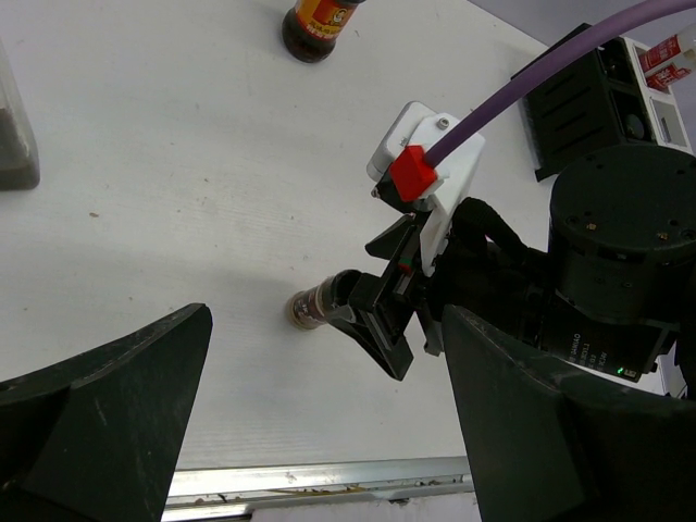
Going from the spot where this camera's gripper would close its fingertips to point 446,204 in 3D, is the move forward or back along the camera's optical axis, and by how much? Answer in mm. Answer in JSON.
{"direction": "forward", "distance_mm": 54}

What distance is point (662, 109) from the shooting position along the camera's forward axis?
0.676 metres

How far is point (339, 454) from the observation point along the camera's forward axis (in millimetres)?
420

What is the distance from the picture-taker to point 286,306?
43.1 cm

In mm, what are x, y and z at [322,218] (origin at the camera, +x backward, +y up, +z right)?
(-475, 52, -19)

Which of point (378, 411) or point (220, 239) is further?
point (378, 411)

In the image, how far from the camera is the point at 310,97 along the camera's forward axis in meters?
0.507

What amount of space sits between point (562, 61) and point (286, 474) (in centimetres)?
38.5

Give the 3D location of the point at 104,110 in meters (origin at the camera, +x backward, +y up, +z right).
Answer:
(-0.395, 0.145, -0.220)

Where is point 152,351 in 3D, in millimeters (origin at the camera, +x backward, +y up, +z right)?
(-105, -21, -46)

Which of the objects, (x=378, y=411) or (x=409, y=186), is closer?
(x=409, y=186)

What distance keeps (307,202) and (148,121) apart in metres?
0.176

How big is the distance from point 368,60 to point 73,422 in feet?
1.907

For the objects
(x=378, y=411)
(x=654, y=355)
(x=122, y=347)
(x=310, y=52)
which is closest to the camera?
(x=122, y=347)

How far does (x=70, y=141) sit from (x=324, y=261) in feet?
0.860

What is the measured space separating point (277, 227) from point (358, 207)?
0.347 ft

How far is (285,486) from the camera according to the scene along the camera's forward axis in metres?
0.392

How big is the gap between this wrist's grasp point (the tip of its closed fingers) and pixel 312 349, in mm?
293

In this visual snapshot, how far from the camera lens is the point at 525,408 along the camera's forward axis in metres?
0.084

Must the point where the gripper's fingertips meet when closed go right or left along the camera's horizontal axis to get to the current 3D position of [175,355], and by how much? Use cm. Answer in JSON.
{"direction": "left", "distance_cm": 4.1}

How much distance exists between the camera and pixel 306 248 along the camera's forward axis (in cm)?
45.7

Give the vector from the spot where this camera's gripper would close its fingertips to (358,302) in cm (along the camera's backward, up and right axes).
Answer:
(-8.1, -0.4, 1.5)

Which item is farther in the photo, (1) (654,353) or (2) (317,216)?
(2) (317,216)

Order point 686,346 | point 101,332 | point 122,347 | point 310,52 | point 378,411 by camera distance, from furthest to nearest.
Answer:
point 310,52 > point 378,411 > point 101,332 > point 686,346 > point 122,347

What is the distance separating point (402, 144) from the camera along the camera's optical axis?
202 mm

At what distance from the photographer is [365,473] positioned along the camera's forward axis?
429mm

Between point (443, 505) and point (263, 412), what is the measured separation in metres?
0.226
